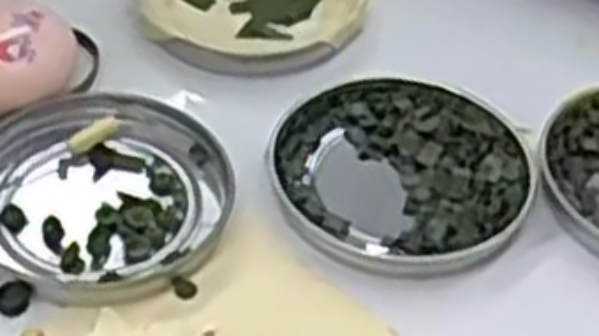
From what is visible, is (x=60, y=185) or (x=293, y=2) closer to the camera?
(x=60, y=185)

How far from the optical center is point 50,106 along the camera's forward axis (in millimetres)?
400

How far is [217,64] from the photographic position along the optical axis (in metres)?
0.429

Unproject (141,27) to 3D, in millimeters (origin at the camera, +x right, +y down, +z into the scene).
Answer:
(-54, -48, 435)

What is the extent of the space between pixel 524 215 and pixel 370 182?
4.9 cm

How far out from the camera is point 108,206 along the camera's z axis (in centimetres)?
37.6

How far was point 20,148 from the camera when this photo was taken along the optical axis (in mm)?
392

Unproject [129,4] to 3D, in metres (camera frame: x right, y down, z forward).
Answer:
(-0.059, -0.057, 0.443)

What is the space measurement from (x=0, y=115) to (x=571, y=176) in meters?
0.179

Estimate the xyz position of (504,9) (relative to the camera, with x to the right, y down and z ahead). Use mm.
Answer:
(78, -60, 487)

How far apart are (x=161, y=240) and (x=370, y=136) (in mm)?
80

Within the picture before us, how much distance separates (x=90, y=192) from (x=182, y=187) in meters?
0.028

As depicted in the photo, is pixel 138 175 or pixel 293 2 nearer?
pixel 138 175

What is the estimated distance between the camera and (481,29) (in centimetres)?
48.9

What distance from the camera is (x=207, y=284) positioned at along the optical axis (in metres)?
0.360

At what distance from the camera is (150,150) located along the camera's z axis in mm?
398

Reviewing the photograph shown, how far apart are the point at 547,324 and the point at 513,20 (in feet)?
0.533

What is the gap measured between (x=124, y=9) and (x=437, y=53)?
0.410 ft

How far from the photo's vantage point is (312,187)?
39.2cm

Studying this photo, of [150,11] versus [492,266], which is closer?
[492,266]

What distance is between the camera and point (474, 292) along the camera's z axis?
1.188 feet
